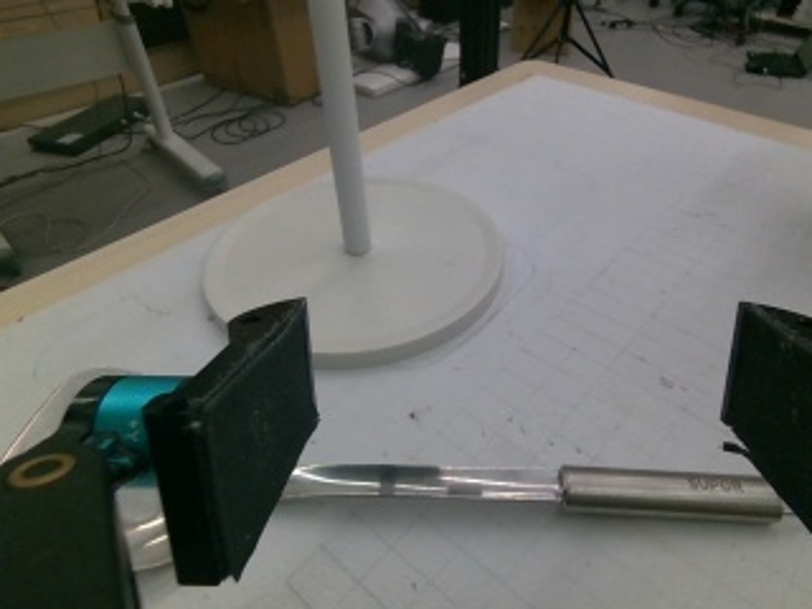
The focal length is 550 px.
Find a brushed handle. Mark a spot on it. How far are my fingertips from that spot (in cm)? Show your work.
Where the fingertips would meet: pixel (511, 340), depth ≈ 11.4 cm
Brushed handle: pixel (600, 488), depth ≈ 25.0 cm
Forward = object depth - fingertip depth = 25.0 - 11.4 = 13.6 cm
Right of the fingertips ≈ 5.2 cm
Down from the fingertips ≈ 7.6 cm
Total distance = √(forward² + right² + down²) = √(13.6² + 5.2² + 7.6²) = 16.4 cm
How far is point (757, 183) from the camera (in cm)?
49.6
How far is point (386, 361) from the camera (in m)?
0.326
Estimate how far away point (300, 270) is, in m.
0.376
